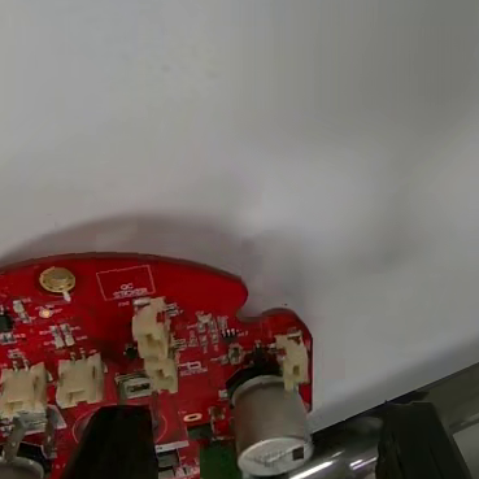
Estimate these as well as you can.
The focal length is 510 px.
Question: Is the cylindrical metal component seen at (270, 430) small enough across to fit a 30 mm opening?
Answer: Yes

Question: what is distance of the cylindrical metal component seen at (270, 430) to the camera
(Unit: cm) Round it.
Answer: The cylindrical metal component seen at (270, 430) lies at roughly 10 cm from the camera.

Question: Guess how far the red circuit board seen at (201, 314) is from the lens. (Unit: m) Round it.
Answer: The red circuit board seen at (201, 314) has a depth from the camera of 0.10 m.

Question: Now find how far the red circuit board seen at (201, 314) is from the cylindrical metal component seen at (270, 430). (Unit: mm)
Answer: The segment joining the cylindrical metal component seen at (270, 430) and the red circuit board seen at (201, 314) has a length of 28 mm.

